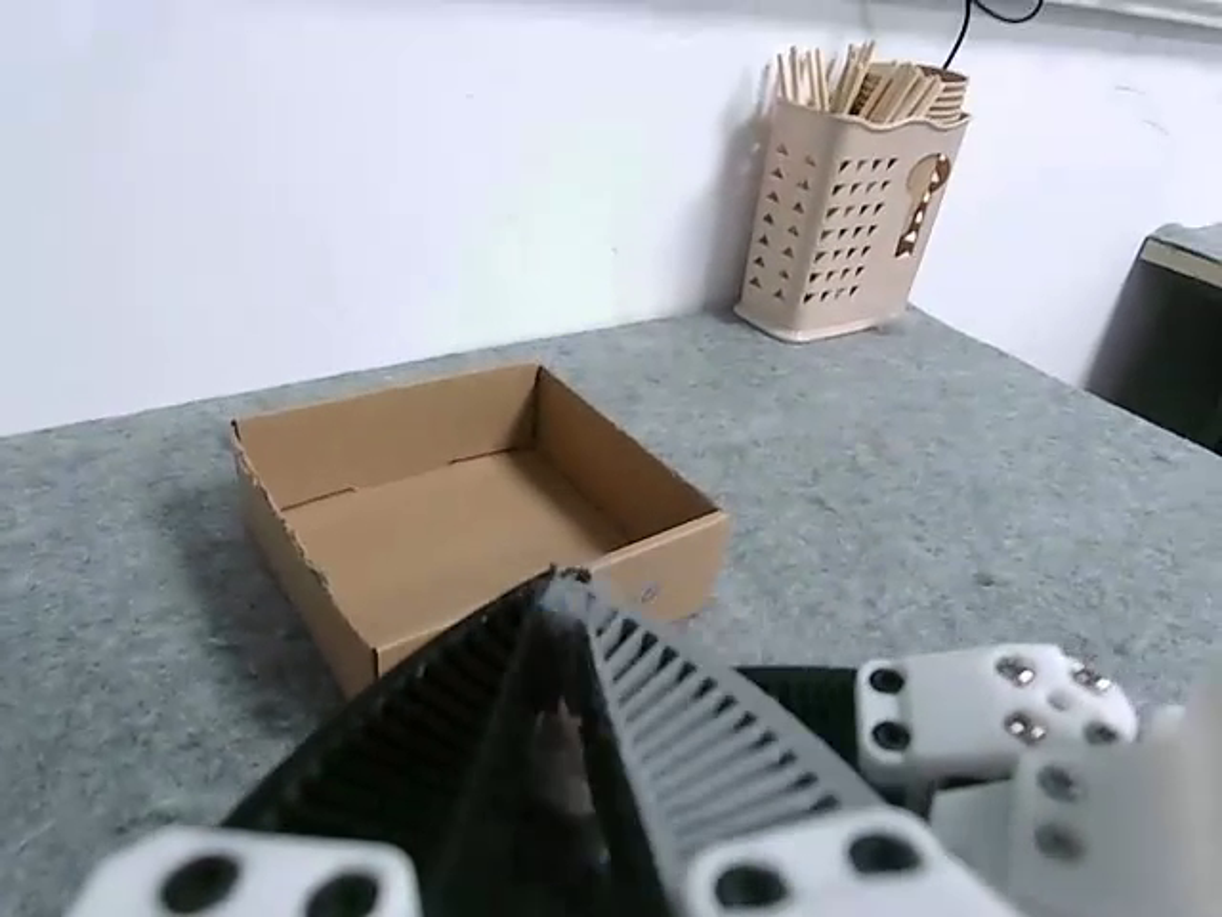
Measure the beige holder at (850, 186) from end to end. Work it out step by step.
Real size ~ 14.6 cm
Edge pixels: (829, 334), (868, 122)
Apparent size = sqrt((868 - 829)**2 + (334 - 122)**2) = 216 px
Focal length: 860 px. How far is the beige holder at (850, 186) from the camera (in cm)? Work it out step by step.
Depth = focal length * real size / apparent size = 860 * 14.6 / 216 = 58.1 cm
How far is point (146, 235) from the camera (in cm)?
40.8
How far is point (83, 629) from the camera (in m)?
0.317
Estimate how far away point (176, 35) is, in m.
0.376
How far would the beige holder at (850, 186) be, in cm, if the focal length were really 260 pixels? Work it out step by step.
Depth = focal length * real size / apparent size = 260 * 14.6 / 216 = 17.6 cm
